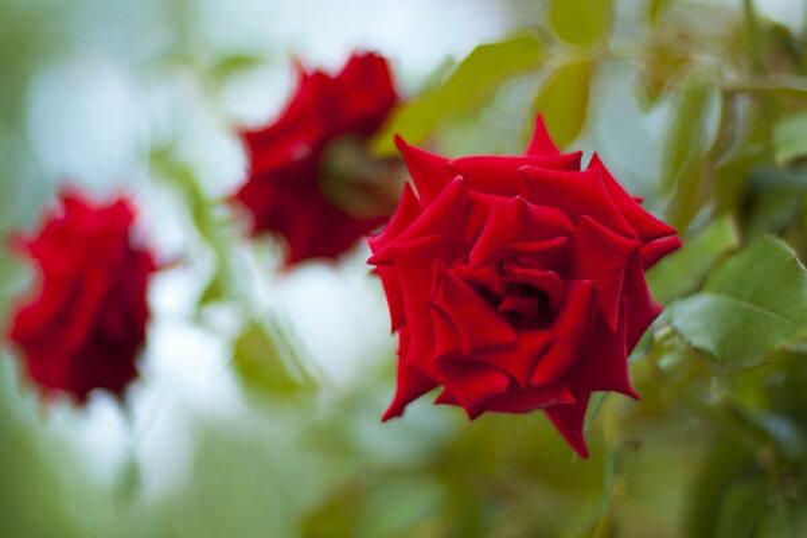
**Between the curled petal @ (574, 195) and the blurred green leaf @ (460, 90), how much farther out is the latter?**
About 4.9 inches

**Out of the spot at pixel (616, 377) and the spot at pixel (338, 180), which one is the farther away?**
The spot at pixel (338, 180)

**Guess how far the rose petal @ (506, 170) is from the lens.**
About 17.0 inches

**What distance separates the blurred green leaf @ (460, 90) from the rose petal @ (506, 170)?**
About 4.7 inches

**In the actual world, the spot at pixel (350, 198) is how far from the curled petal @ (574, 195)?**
About 8.8 inches

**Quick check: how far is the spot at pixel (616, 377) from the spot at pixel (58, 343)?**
About 11.4 inches

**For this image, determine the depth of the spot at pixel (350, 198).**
About 25.0 inches

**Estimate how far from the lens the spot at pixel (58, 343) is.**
About 24.6 inches

